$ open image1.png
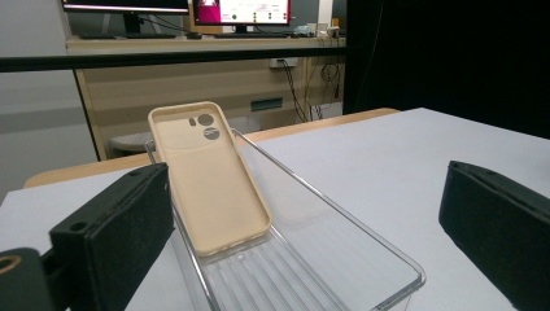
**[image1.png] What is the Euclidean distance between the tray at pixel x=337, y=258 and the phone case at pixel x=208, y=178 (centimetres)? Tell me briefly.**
It comes to 14.5 cm.

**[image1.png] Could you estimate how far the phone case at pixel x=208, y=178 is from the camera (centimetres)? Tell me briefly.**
The depth is 28.6 cm.

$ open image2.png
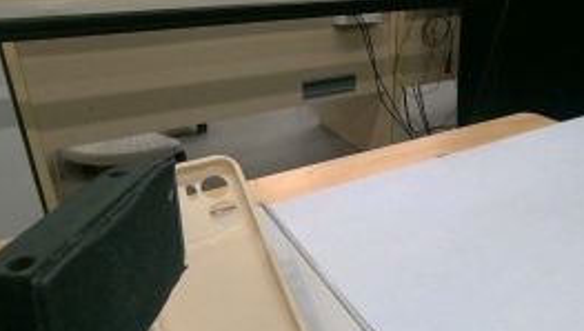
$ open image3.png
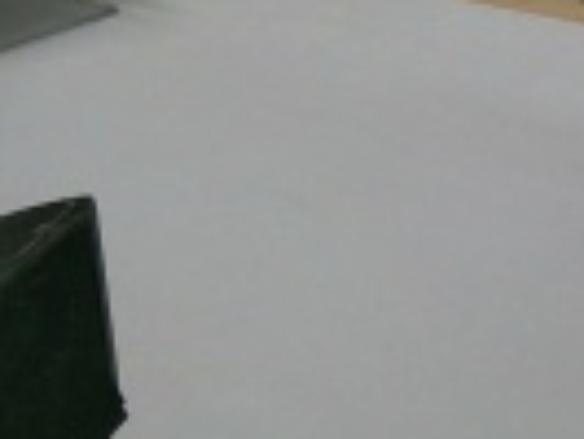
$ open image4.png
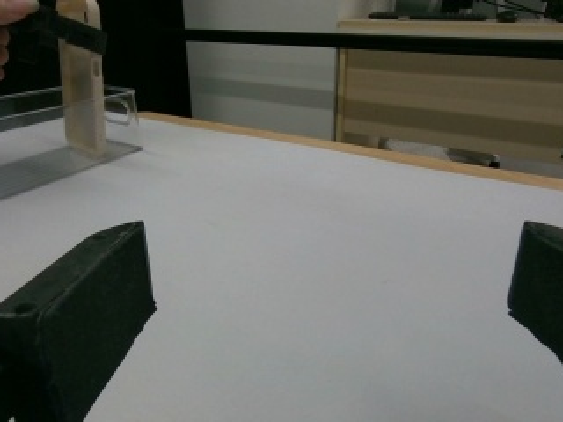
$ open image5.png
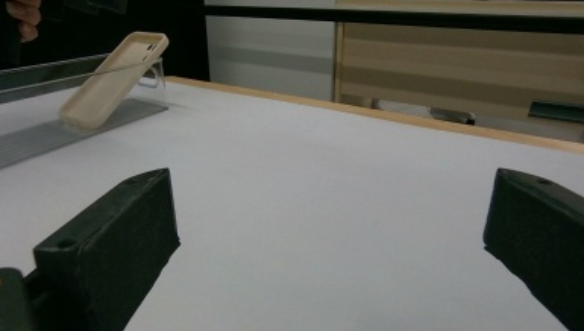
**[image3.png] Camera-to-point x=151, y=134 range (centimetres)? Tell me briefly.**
It's roughly 38.3 cm from the lens.

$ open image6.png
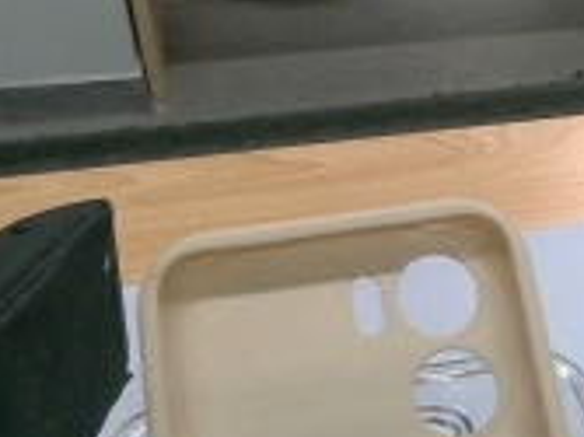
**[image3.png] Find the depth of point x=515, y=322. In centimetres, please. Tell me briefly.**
26.1 cm.

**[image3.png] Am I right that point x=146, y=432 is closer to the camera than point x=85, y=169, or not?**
Yes.

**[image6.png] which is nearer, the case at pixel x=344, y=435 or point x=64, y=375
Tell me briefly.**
Point x=64, y=375.

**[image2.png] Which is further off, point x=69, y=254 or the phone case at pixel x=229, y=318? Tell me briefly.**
It would be the phone case at pixel x=229, y=318.

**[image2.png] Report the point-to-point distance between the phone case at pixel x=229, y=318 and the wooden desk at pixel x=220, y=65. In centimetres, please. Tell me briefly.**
I'd say 130.0 cm.

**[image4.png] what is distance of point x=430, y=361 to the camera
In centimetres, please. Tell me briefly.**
19.3 cm from the camera.

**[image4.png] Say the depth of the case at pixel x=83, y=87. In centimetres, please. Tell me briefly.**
Close to 43.7 cm.

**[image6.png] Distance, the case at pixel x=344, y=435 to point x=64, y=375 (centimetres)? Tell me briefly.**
9.0 cm or so.

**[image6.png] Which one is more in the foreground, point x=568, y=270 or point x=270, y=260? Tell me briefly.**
Pretty sure it's point x=270, y=260.

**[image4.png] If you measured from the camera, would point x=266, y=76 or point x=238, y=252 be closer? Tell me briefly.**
Point x=238, y=252 is closest.

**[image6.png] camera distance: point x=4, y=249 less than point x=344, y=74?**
Yes.

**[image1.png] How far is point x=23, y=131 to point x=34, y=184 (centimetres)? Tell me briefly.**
About 100.2 cm.

